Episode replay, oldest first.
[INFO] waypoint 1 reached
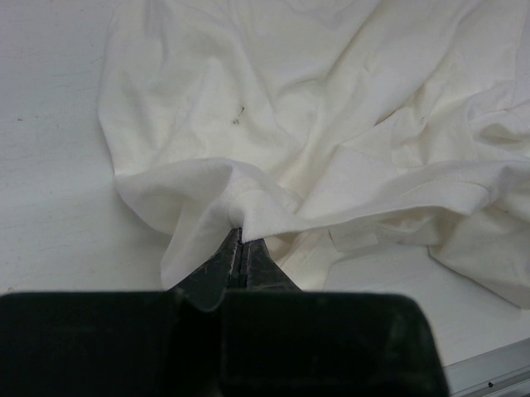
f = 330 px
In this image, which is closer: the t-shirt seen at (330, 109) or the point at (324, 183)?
The point at (324, 183)

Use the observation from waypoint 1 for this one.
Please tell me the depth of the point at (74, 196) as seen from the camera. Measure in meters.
0.246 m

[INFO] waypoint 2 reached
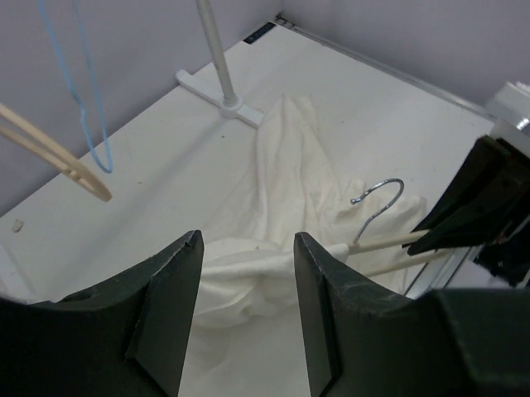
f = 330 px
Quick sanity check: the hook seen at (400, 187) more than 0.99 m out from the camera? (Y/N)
N

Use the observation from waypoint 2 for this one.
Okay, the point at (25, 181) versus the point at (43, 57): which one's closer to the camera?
The point at (43, 57)

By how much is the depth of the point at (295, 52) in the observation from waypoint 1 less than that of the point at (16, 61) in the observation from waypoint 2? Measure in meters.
0.298 m

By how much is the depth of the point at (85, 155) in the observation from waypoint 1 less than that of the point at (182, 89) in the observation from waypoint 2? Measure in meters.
0.573 m

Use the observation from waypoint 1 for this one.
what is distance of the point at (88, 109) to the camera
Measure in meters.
0.266 m

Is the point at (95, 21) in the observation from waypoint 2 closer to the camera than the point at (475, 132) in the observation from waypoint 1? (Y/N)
N

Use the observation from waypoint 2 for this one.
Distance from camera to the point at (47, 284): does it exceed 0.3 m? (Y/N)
Y

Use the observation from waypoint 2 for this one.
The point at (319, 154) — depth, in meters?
0.661 m

